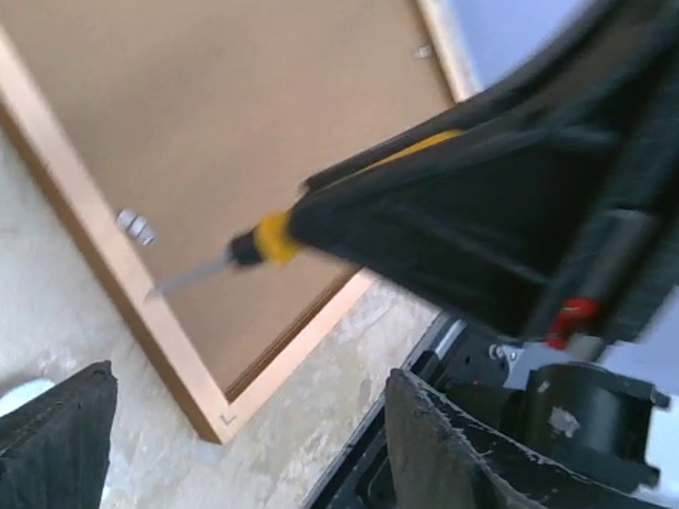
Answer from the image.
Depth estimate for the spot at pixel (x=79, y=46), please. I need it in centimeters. 27.5 cm.
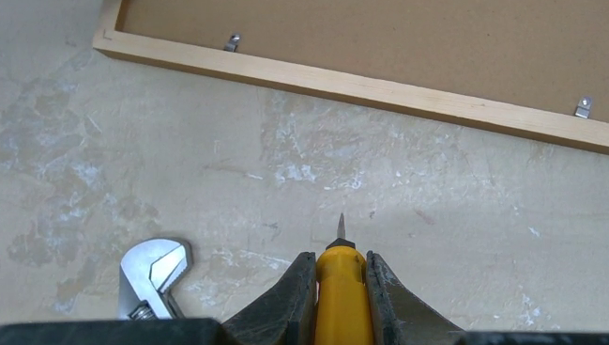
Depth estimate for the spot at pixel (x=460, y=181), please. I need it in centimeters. 26.8 cm.
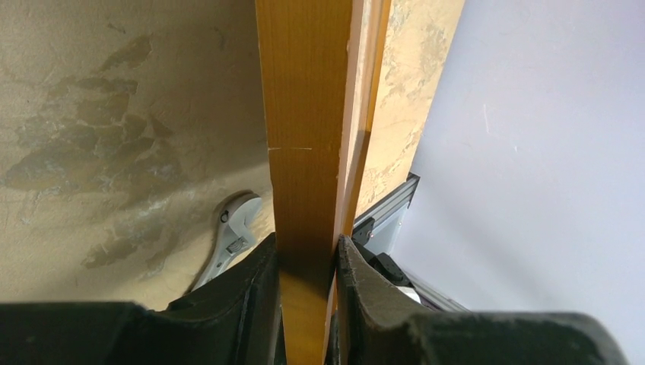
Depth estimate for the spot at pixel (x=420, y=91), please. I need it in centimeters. 57.8 cm.
